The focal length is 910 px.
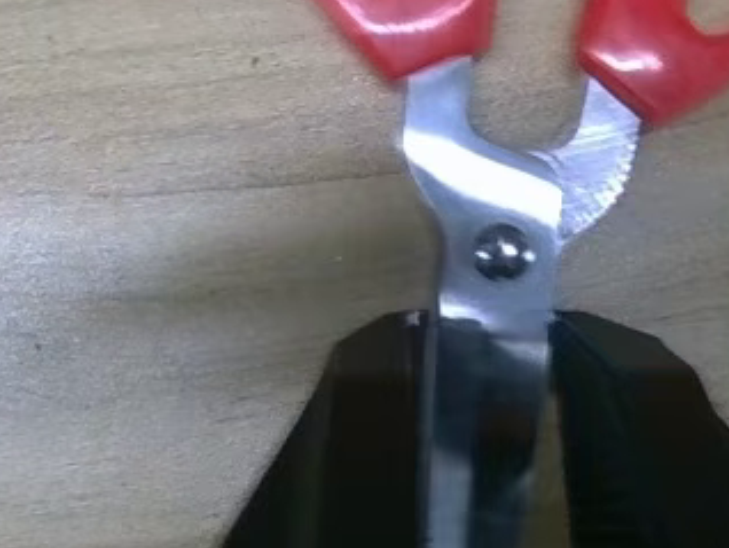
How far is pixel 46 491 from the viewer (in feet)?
0.358

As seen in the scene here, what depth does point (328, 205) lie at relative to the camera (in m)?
0.108

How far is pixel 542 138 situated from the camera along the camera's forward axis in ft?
0.345

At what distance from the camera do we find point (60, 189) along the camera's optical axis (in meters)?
0.108

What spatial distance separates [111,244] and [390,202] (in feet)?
0.109

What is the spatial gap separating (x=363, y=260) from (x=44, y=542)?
0.165ft

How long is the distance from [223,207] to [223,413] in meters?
0.025

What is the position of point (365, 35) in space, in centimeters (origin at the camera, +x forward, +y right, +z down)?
(10.2, 0.0, -2.7)

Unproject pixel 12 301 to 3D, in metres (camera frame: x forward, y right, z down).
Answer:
(0.109, -0.041, 0.003)

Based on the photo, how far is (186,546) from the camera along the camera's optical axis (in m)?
0.109

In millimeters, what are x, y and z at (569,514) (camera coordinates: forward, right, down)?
(92, 21, 25)

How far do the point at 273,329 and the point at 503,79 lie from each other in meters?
0.040

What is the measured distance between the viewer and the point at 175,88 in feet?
0.355

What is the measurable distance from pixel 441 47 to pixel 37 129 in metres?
0.048

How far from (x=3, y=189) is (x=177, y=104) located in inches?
0.90

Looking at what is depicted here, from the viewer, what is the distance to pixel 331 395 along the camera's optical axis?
0.078 m

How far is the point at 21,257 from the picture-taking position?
4.27 inches

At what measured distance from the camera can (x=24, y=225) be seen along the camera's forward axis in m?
0.108
